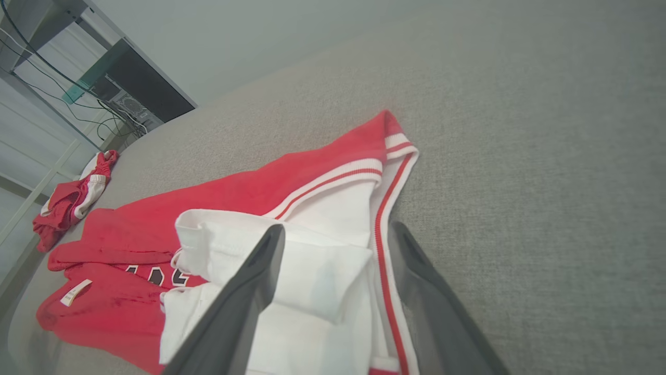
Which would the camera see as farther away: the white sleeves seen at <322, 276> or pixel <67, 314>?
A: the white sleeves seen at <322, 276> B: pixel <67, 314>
B

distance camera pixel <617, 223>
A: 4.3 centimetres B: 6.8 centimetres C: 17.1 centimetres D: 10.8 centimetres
D

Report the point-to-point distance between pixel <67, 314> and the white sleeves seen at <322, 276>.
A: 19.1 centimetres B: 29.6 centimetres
B

